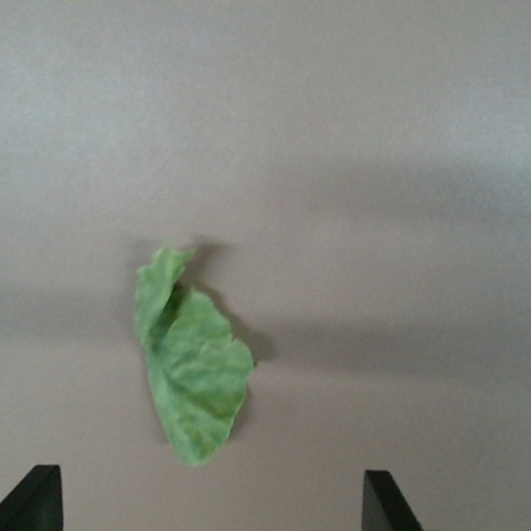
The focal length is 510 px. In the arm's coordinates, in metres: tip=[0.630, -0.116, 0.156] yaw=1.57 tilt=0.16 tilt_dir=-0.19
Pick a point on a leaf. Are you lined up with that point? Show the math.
Leaf: pixel (198, 365)
Where the gripper would land: (235, 349)
Gap right in the image ≈ -0.023 m
Gap up in the image ≈ -0.013 m
Image right, in the arm's axes = (cos(yaw), sin(yaw)) = (cos(1.57), sin(1.57)) = (0.001, 1.000)
Image up, in the arm's axes = (-sin(yaw), cos(yaw)) = (-1.000, 0.001)
Move = gap right × image right + gap up × image up = -0.023 × (0.001, 1.000) + (-0.013) × (-1.000, 0.001) = (0.013, -0.023) m
Target = tip + move = (0.630, -0.116) + (0.013, -0.023) = (0.643, -0.139) m
Distance to move = √(0.013² + (-0.023)²) = 0.026 m
Lined up (within 0.02 m)? 0.026 ≥ 0.02, so no
